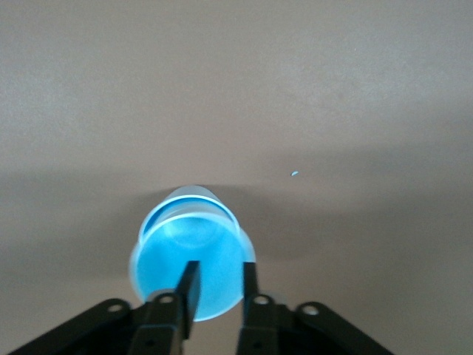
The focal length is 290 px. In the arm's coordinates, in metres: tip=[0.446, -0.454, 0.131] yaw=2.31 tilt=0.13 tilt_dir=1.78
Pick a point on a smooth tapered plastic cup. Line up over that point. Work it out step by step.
Smooth tapered plastic cup: at (191, 225)
Spot straight below the gripper: (217, 256)
Gap right in the picture ≈ -0.023 m
Gap up in the picture ≈ 0.003 m
Picture right, in the arm's axes = (cos(yaw), sin(yaw)) = (cos(2.31), sin(2.31)) = (-0.674, 0.739)
Picture up, in the arm's axes = (-sin(yaw), cos(yaw)) = (-0.739, -0.674)
Move = gap right · picture right + gap up · picture up = -0.023 · (-0.674, 0.739) + 0.003 · (-0.739, -0.674) = (0.013, -0.019) m
Goal = tip + move = (0.446, -0.454) + (0.013, -0.019) = (0.459, -0.473) m
Length of the move = √(0.013² + (-0.019)²) = 0.023 m
Lined up before moving (within 0.02 m)? 0.023 ≥ 0.02, so no
